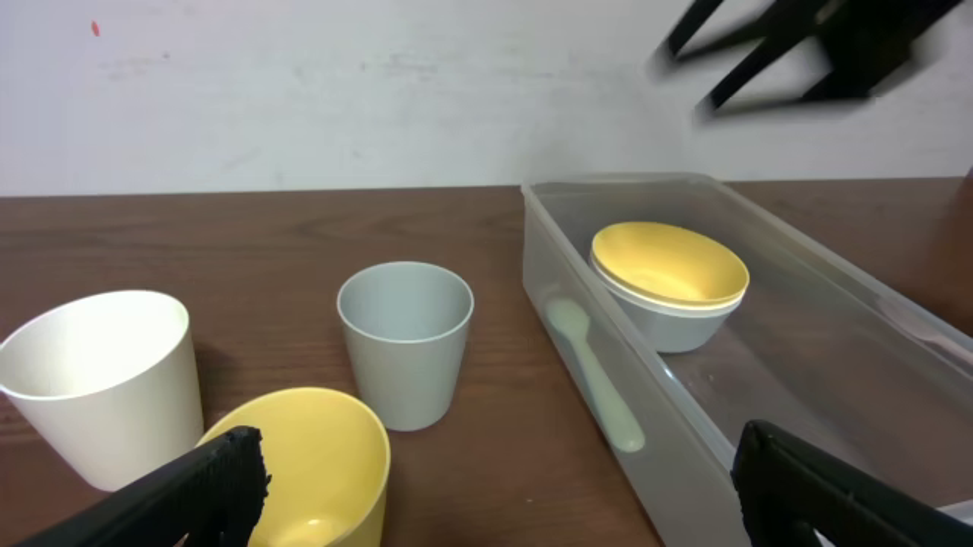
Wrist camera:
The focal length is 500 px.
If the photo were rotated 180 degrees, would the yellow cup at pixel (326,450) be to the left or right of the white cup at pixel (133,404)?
left
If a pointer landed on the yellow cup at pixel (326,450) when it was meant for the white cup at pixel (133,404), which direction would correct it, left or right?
left
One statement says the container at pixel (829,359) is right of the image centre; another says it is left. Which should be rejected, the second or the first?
the second
